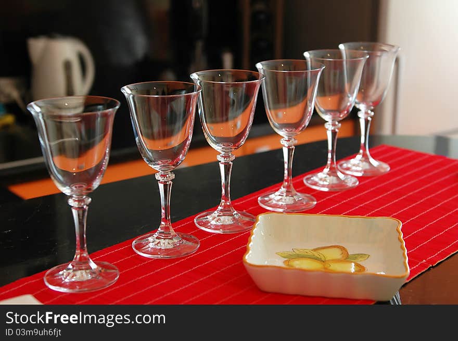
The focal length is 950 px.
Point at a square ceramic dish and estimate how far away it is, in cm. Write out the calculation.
Position in the image: (327, 255)
Edge pixels: (247, 250), (407, 261)
Size in the image = √((407 - 247)² + (261 - 250)²) = 160 px
Actual size ≈ 14.6 cm
Depth = focal length · actual size / size in the image = 950 · 14.6 / 160 = 86.7 cm
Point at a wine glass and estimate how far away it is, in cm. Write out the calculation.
Position in the image: (77, 175)
Edge pixels: (72, 97), (81, 291)
Size in the image = √((81 - 72)² + (291 - 97)²) = 194 px
Actual size ≈ 16.7 cm
Depth = focal length · actual size / size in the image = 950 · 16.7 / 194 = 81.8 cm
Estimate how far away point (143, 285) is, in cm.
83.0
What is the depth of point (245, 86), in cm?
91.6
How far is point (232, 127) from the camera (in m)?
0.93
